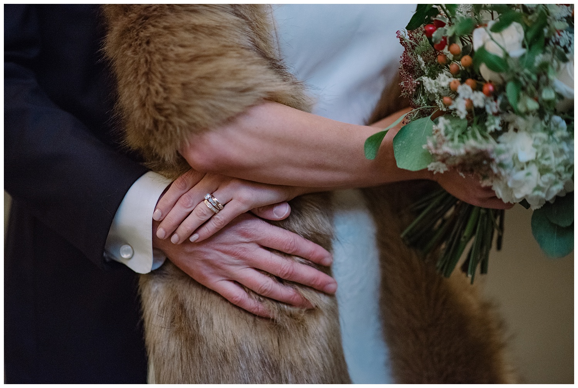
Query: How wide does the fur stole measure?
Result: approximately 35.8 cm
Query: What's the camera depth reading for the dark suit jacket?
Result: approximately 51.1 cm
